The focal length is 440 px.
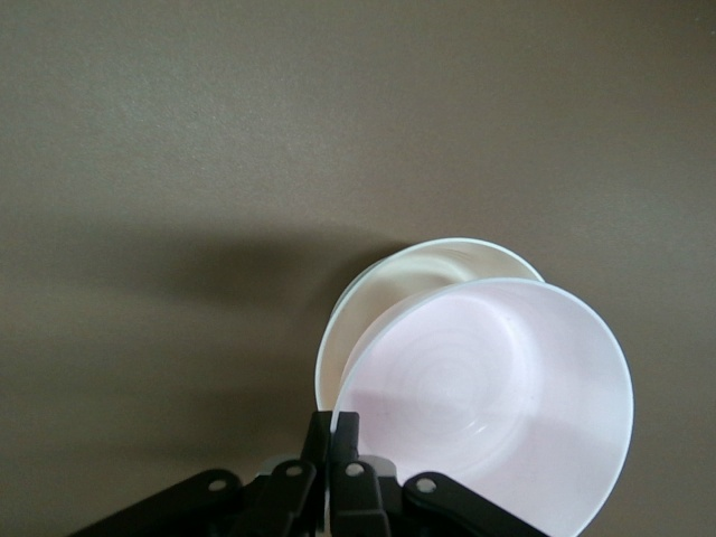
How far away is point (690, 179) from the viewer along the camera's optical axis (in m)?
0.267

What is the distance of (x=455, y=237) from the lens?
235mm

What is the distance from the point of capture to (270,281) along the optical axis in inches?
8.49

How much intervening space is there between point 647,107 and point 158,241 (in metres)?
0.277

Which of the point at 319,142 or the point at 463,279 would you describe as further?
the point at 463,279

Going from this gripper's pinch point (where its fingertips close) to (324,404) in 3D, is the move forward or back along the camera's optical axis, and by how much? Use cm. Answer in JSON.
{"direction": "forward", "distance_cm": 4.7}

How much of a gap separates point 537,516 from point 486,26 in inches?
8.93

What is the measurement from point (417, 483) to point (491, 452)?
0.333ft

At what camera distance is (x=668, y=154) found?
0.260 m

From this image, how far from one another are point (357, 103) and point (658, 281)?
0.222m

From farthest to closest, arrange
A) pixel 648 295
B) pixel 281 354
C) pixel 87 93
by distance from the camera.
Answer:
pixel 648 295, pixel 281 354, pixel 87 93

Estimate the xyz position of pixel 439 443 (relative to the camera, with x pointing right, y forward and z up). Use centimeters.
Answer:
(3.6, 20.0, -7.9)

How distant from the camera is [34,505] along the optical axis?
0.681 ft

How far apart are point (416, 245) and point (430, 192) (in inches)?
1.15

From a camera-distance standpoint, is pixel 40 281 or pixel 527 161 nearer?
pixel 40 281

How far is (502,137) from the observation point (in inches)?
9.11

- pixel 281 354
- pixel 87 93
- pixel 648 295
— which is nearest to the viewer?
pixel 87 93

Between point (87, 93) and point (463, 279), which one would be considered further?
point (463, 279)

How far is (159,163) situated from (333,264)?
93mm

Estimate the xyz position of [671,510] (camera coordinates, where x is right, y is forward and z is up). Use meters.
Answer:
(0.230, 0.319, -0.176)

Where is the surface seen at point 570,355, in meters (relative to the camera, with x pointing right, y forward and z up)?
(0.085, 0.176, -0.033)

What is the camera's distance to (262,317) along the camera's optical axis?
8.58 inches

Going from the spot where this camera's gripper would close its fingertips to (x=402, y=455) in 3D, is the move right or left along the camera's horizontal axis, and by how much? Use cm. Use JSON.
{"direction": "right", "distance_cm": 2.9}

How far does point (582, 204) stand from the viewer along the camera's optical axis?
0.251 m

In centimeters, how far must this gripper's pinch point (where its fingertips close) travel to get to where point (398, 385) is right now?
4.5

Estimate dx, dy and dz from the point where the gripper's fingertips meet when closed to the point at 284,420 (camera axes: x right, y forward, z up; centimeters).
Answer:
(-3.1, 6.7, -1.6)

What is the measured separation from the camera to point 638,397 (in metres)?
0.291
